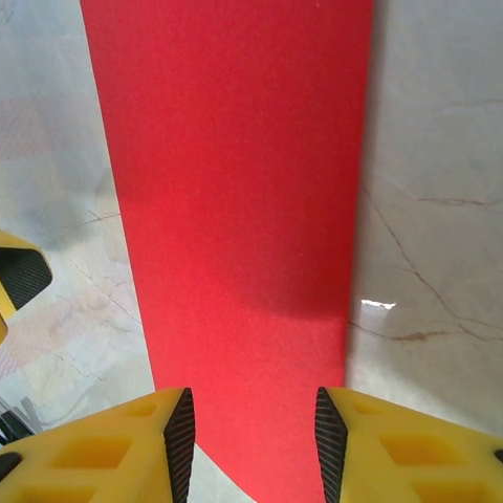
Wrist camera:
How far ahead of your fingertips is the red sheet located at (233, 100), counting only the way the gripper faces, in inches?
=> That'd be 1.4 inches.
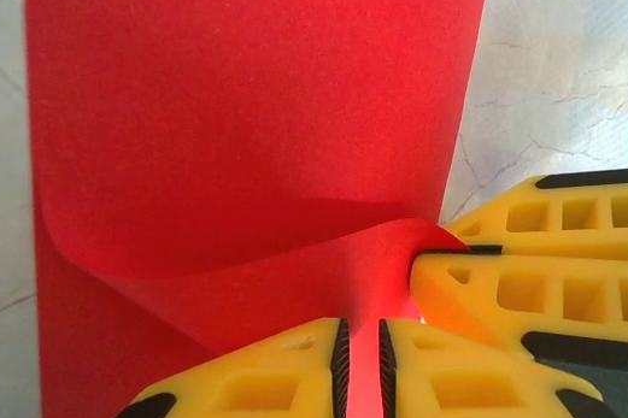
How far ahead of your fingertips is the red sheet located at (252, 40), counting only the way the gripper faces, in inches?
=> That'd be 0.4 inches.
